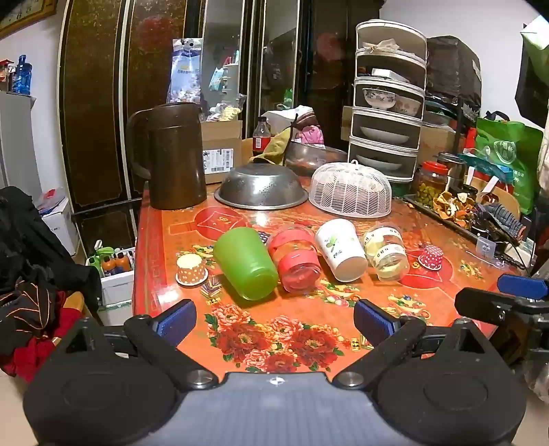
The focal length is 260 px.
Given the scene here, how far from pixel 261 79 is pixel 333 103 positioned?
1.658ft

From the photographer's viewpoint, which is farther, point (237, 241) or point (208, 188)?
point (208, 188)

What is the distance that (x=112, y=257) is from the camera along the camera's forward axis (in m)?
1.030

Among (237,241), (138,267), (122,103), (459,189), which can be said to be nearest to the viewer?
(237,241)

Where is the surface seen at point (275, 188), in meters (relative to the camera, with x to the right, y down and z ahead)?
(0.001, -0.132, 0.619)

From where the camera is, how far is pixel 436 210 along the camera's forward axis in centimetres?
60.2

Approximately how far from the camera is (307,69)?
116.1cm

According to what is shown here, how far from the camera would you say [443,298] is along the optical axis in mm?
340

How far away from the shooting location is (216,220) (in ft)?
1.783

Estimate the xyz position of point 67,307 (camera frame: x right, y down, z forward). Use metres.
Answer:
(-0.745, 0.233, 0.672)

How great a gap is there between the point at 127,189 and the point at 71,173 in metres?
0.309

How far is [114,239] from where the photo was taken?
3.718 ft

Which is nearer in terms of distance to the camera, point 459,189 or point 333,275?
point 333,275

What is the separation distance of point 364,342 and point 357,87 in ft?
2.352

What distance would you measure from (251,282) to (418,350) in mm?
235

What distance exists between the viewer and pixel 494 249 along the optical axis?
0.444m

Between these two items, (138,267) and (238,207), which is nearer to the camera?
(138,267)

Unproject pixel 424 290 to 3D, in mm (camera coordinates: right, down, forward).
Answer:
(242, 78, 357)

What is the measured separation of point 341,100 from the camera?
1387 mm

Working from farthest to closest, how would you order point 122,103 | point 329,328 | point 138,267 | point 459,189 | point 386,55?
1. point 122,103
2. point 459,189
3. point 386,55
4. point 138,267
5. point 329,328

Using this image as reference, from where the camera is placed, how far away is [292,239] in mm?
345

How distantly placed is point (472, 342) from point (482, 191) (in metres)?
1.070

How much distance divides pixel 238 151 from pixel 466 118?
41.19 inches
